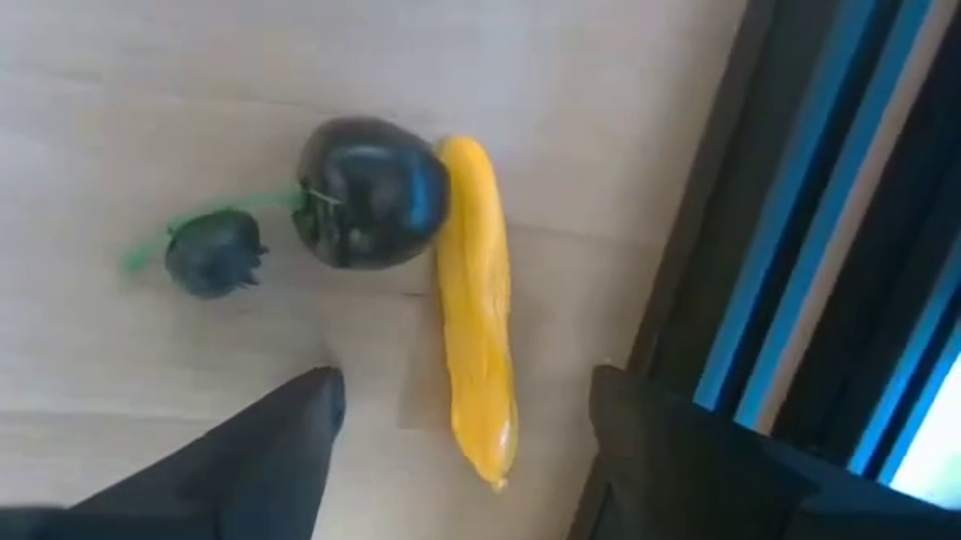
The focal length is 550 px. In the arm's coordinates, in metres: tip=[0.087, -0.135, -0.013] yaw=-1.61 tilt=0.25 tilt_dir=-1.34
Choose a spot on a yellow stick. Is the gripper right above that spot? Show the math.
Yellow stick: pixel (478, 302)
Spot straight below the gripper: (471, 390)
Error right in the picture: about 0.001 m
Error up in the picture: about 0.019 m
Picture right, in the arm's axes = (cos(yaw), sin(yaw)) = (cos(-1.61), sin(-1.61)) = (-0.039, -0.999)
Picture up, in the arm's axes = (-sin(yaw), cos(yaw)) = (0.999, -0.039)
Move = error right * picture right + error up * picture up = 0.001 * (-0.039, -0.999) + 0.019 * (0.999, -0.039) = (0.019, -0.002) m
Target = tip + move = (0.087, -0.135) + (0.019, -0.002) = (0.106, -0.137) m
Length of the move = sqrt(0.019^2 + (-0.002)^2) = 0.019 m
Lined up (within 0.02 m)? 0.019 < 0.02, so yes
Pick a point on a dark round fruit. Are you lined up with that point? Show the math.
Dark round fruit: pixel (371, 192)
Spot straight below the gripper: (471, 390)
Error right in the picture: about -0.021 m
Error up in the picture: about 0.041 m
Picture right, in the arm's axes = (cos(yaw), sin(yaw)) = (cos(-1.61), sin(-1.61)) = (-0.039, -0.999)
Picture up, in the arm's axes = (-sin(yaw), cos(yaw)) = (0.999, -0.039)
Move = error right * picture right + error up * picture up = -0.021 * (-0.039, -0.999) + 0.041 * (0.999, -0.039) = (0.042, 0.019) m
Target = tip + move = (0.087, -0.135) + (0.042, 0.019) = (0.129, -0.116) m
Length of the move = sqrt(0.042^2 + 0.019^2) = 0.046 m
Lined up (within 0.02 m)? 0.046 >= 0.02, so no
